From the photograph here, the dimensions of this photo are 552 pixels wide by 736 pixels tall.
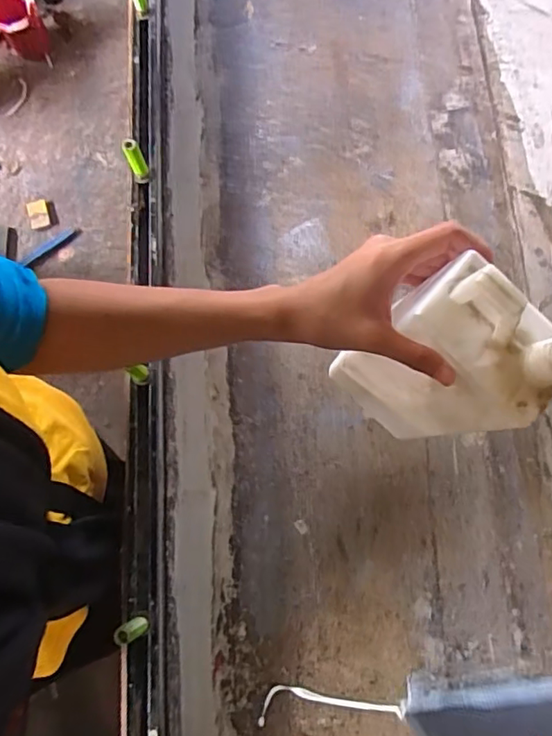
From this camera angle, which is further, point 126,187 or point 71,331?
point 126,187

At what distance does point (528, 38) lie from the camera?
651mm

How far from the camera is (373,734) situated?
44.4 cm

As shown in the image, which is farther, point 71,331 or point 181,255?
point 181,255

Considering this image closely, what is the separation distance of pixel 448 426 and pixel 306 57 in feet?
1.577

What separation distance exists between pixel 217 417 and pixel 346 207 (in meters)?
0.261

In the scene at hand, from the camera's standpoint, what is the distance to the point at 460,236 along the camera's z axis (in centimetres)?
31.8

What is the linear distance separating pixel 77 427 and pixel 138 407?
0.218ft

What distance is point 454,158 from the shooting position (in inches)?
23.71

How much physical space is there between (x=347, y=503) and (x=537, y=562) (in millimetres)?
173

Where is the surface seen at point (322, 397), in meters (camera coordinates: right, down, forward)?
(0.045, 0.028, 0.533)

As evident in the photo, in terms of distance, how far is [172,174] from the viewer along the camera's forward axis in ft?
2.015

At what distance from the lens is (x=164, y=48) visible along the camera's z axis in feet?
2.174

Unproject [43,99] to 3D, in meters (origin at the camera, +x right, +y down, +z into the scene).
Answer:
(-0.656, -0.757, 1.622)

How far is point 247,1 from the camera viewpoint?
0.674 meters

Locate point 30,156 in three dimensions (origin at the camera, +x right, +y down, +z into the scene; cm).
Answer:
(-68.3, -58.7, 159.2)

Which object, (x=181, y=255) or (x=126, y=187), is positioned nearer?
(x=181, y=255)

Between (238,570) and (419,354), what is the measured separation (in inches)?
10.73

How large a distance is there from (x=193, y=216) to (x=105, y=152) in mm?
1142

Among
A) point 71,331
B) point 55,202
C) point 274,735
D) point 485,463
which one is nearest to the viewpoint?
point 71,331

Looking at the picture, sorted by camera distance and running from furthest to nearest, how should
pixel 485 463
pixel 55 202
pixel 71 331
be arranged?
pixel 55 202, pixel 485 463, pixel 71 331

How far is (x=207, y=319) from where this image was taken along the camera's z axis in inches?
14.66

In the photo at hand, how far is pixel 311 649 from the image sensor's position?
1.534 feet
